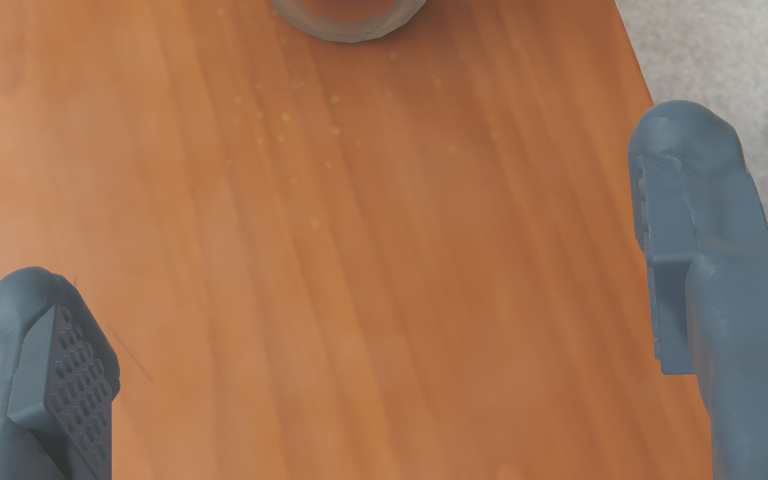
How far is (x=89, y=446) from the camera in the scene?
0.362ft

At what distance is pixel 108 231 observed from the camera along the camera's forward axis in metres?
0.28

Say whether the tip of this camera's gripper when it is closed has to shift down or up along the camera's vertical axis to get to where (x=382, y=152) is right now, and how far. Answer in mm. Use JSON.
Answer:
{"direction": "up", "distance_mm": 37}

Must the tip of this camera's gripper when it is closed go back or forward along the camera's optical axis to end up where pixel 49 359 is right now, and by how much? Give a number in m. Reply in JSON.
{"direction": "back", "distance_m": 0.024}

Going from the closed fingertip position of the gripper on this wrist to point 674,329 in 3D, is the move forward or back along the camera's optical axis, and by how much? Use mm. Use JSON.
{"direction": "back", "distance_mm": 36}

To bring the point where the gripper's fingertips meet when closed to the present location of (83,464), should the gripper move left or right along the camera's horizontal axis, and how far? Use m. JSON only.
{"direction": "left", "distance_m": 0.039}

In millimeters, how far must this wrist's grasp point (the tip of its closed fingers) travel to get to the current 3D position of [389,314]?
148

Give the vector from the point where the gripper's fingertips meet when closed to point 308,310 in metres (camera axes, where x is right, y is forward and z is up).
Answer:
(-0.024, 0.146, -0.026)

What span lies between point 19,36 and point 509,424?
0.822ft

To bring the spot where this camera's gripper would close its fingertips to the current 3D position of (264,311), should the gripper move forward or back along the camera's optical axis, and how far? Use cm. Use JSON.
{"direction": "forward", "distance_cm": 14.6}

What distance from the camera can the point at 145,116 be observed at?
29.1 centimetres

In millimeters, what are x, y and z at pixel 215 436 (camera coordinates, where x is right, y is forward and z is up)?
(-64, 275, -75)

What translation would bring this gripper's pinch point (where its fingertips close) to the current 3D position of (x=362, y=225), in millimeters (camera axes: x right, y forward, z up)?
(-3, 150, 8)

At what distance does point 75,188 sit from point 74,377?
0.19 meters

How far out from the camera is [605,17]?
0.977 ft

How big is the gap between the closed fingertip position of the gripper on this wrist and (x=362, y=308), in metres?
0.15

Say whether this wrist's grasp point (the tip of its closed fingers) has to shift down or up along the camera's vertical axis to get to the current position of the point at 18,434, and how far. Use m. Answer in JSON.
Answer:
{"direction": "down", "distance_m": 0.025}

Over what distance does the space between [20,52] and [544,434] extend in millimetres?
258

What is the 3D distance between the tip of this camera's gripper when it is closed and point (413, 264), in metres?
0.15

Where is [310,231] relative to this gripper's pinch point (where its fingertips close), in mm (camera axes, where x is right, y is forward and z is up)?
(-23, 150, 5)
